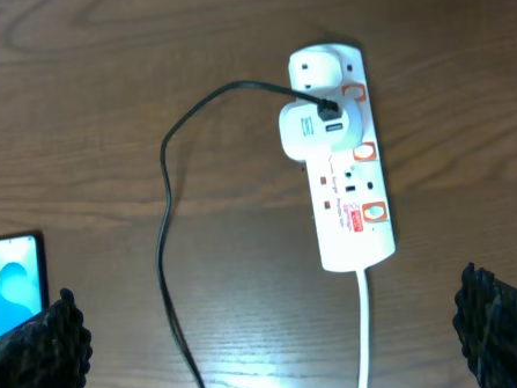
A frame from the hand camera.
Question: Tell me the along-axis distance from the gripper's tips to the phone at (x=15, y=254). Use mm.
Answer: 279

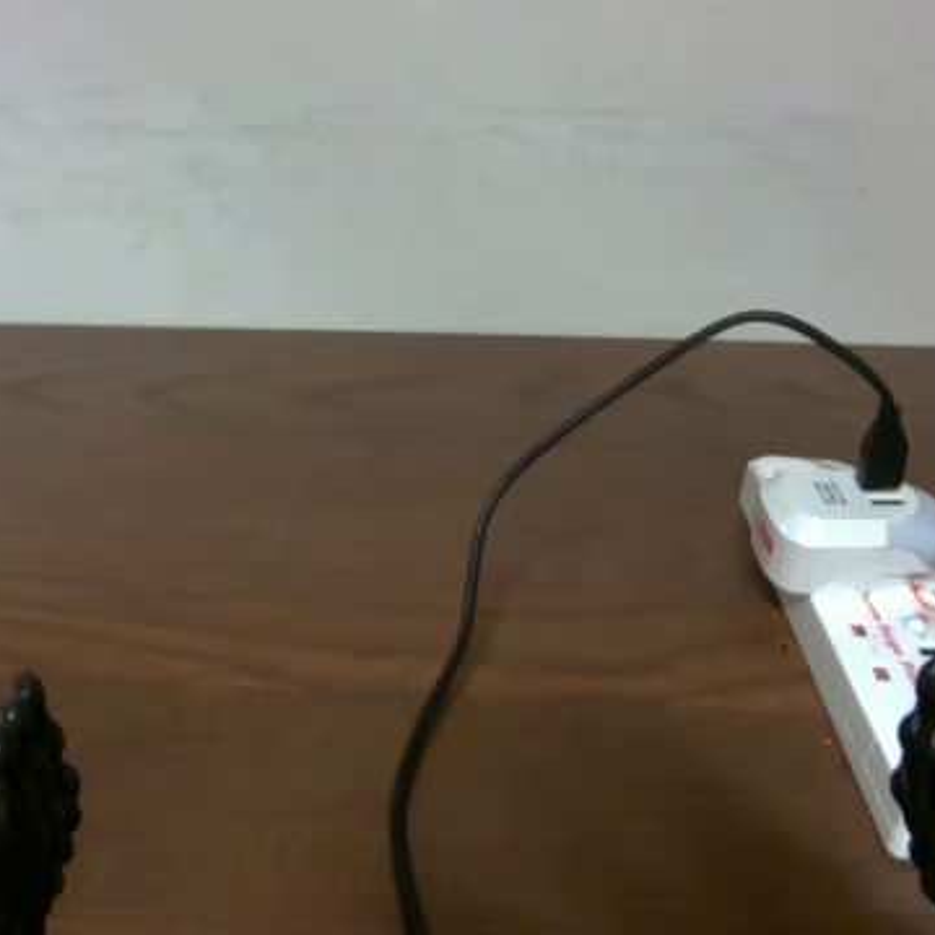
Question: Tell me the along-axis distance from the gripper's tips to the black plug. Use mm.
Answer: 234

